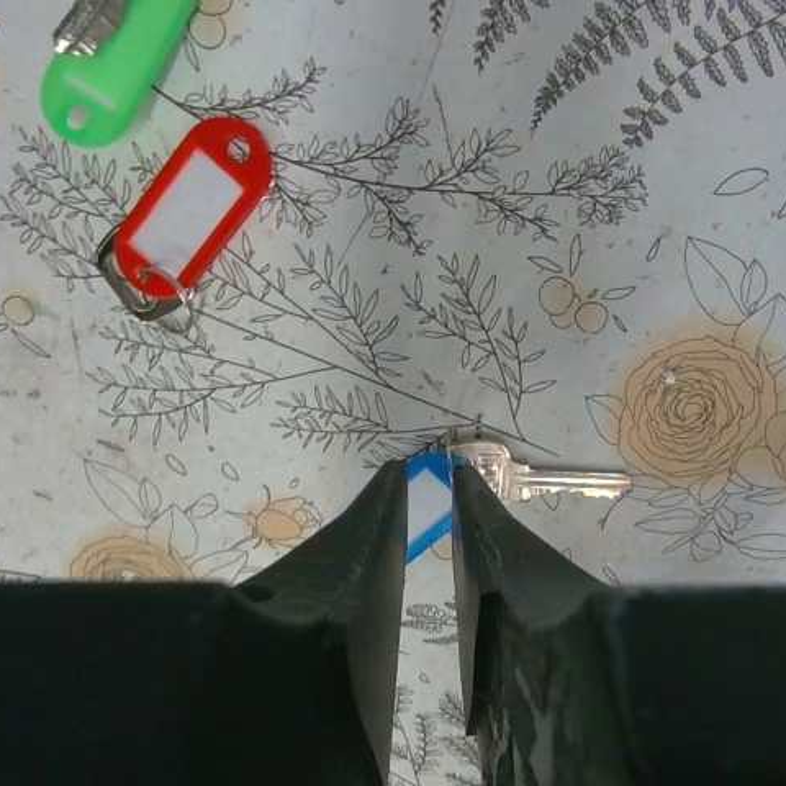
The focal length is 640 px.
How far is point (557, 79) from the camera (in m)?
0.143
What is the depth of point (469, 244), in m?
0.156
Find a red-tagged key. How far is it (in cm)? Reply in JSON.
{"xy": [208, 187], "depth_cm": 15.1}
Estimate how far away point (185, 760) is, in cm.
3.0
